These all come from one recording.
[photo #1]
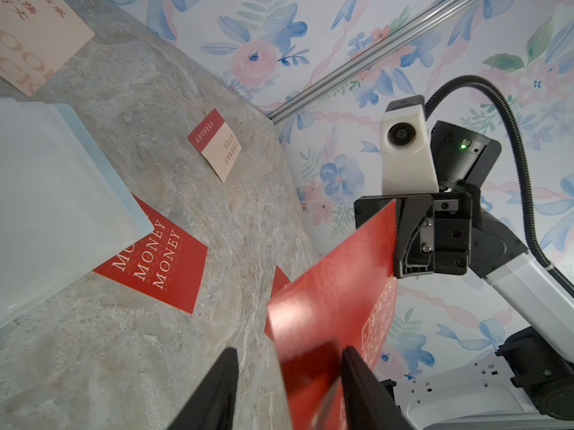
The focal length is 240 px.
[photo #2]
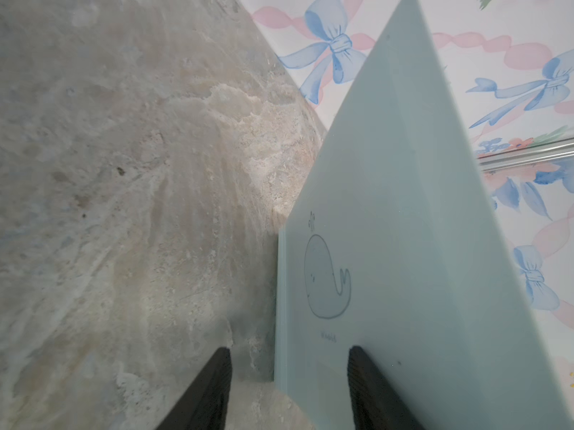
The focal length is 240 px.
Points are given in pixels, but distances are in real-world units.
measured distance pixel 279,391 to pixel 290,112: 328mm.
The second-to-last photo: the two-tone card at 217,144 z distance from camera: 462mm.
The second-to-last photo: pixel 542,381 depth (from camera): 321mm.
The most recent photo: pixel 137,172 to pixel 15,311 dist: 84mm.
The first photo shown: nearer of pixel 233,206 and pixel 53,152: Pixel 53,152.
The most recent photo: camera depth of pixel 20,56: 115mm.
